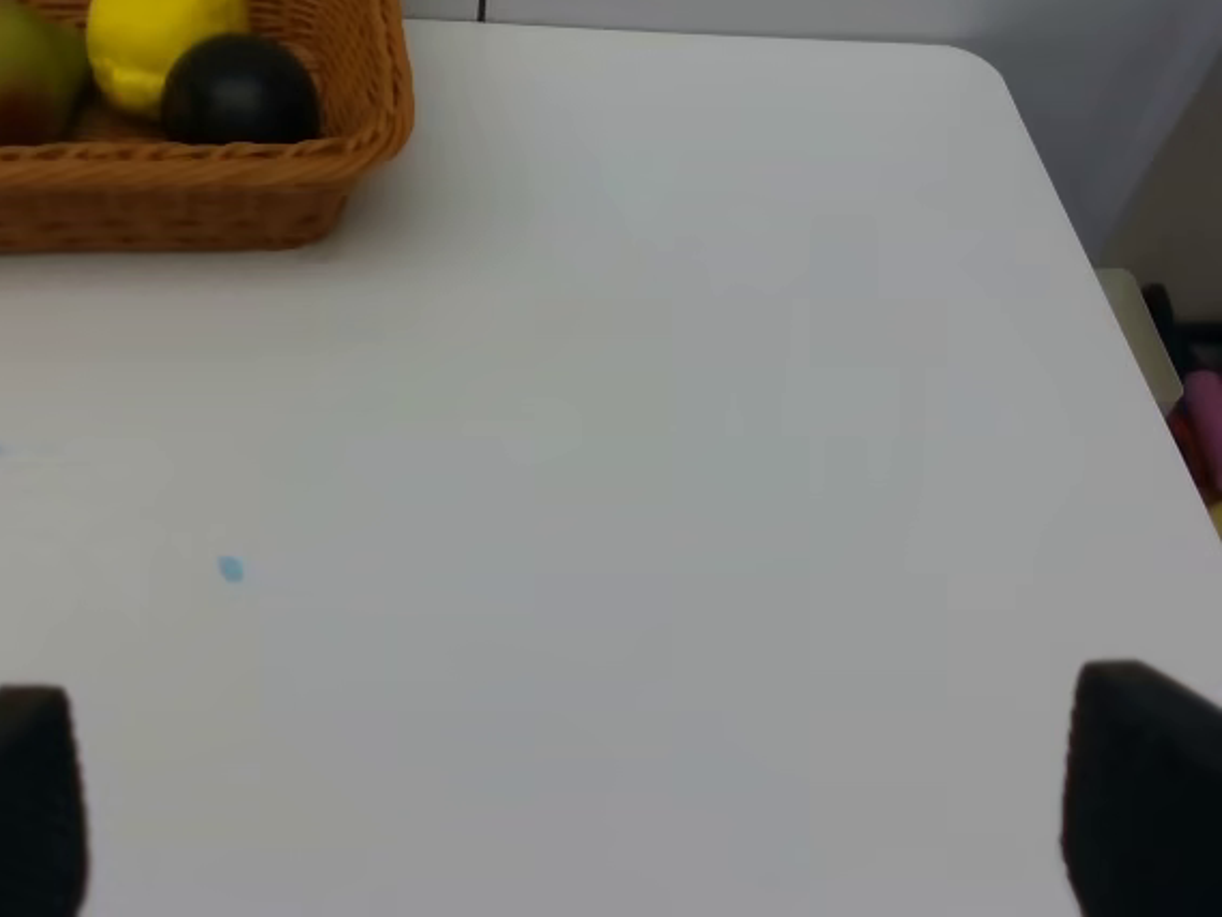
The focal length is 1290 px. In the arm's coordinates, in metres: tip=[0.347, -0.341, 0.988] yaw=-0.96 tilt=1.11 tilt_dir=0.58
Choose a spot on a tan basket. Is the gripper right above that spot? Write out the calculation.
Tan basket: pixel (117, 187)
Where the gripper would land: below the image
Error right in the image ≈ -0.143 m
Error up in the image ≈ 0.320 m
Image right, in the arm's axes = (cos(yaw), sin(yaw)) = (cos(-0.96), sin(-0.96)) = (0.574, -0.819)
Image up, in the arm's axes = (-sin(yaw), cos(yaw)) = (0.819, 0.574)
Move = error right · image right + error up · image up = -0.143 · (0.574, -0.819) + 0.320 · (0.819, 0.574) = (0.180, 0.301) m
New position = tip + move = (0.347, -0.341) + (0.180, 0.301) = (0.527, -0.040) m
Length of the move = √(0.180² + 0.301²) = 0.351 m
Lined up (within 0.02 m)? 0.351 ≥ 0.02, so no
